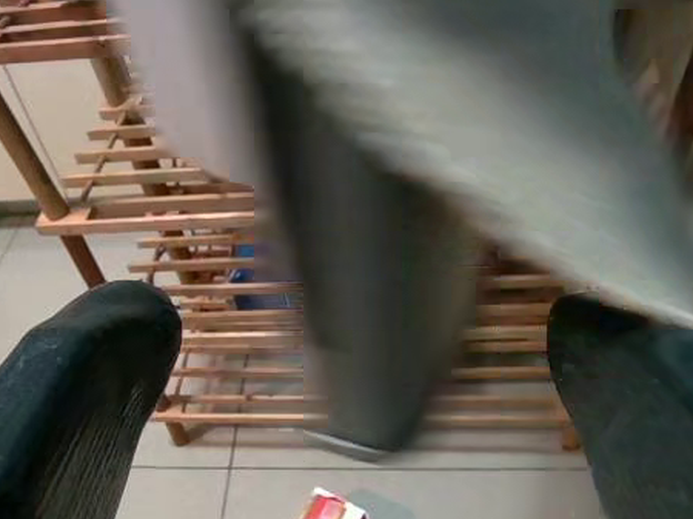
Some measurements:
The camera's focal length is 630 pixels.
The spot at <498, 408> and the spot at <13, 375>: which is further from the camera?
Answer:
Probably the spot at <498, 408>.
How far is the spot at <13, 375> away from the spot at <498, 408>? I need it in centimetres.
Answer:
Close to 85.2cm.
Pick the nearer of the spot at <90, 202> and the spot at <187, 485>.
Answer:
The spot at <90, 202> sits closer.
